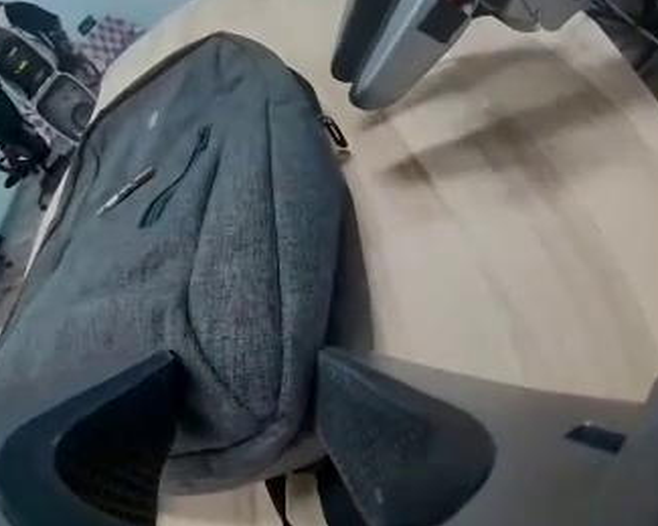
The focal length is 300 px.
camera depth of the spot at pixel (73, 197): 10.9 inches.
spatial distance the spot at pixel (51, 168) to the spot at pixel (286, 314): 125.7 inches.
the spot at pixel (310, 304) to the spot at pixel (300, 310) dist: 0.2 inches.
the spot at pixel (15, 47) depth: 29.7 inches.
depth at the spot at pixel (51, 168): 76.6 inches.
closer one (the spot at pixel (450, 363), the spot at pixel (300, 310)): The spot at pixel (300, 310).
